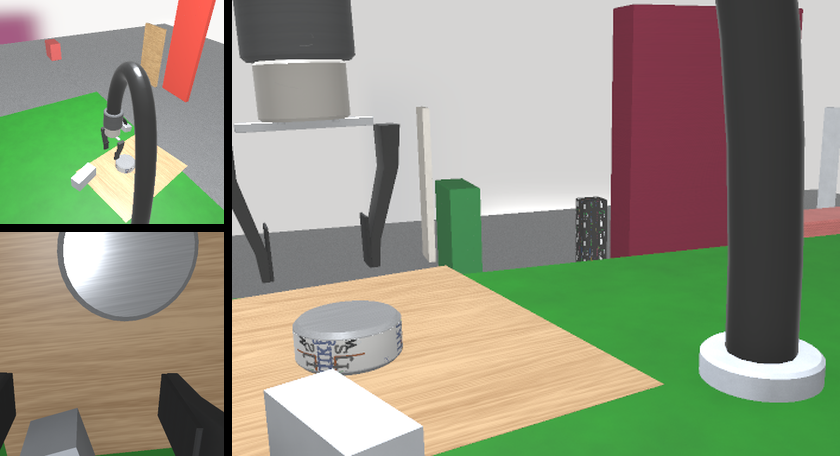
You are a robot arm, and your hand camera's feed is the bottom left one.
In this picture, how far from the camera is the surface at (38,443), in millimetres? 188 millimetres.
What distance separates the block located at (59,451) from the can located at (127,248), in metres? 0.142 metres.
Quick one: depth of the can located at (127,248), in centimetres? 14.4 centimetres.
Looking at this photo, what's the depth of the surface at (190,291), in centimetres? 19.3 centimetres.
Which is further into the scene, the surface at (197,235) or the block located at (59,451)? The block located at (59,451).
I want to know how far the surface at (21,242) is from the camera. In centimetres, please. 16.7 centimetres.
